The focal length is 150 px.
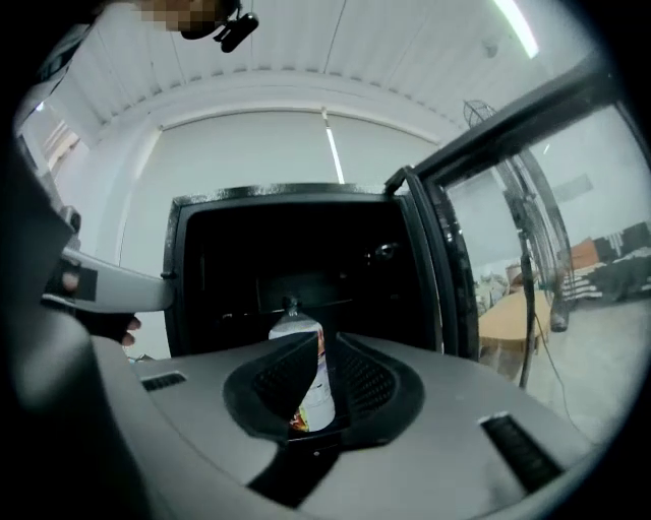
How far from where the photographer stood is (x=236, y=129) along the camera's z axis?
1.035m

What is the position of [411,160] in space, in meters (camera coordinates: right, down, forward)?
(0.934, -1.068, 1.416)

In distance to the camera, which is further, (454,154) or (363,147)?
(363,147)

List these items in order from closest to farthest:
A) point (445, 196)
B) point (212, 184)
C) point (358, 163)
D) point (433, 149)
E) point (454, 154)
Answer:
point (454, 154) < point (445, 196) < point (212, 184) < point (358, 163) < point (433, 149)

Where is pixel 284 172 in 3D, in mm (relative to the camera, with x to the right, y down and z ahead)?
(-320, -637, 1043)

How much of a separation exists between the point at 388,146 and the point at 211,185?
169.8 centimetres

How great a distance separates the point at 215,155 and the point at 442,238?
1533mm

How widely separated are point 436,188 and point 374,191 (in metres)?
0.094

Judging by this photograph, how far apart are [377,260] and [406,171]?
0.165 m

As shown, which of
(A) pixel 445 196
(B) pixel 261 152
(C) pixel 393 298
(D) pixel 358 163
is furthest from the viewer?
(D) pixel 358 163

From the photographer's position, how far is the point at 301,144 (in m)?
1.132

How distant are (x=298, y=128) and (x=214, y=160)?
798mm

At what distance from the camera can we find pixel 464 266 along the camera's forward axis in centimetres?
16.2

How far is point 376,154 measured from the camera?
4.246 feet

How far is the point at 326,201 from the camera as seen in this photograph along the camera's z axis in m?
0.210

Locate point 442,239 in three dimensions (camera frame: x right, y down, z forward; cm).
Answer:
(15.1, -2.3, 17.2)

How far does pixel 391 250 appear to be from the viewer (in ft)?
0.847

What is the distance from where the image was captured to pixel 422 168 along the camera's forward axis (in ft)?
0.594

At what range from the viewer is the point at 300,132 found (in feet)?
3.814

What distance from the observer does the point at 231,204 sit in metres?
0.179

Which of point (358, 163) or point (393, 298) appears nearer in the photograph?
point (393, 298)

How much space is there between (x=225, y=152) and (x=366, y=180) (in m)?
1.194

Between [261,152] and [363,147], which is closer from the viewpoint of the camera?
[261,152]
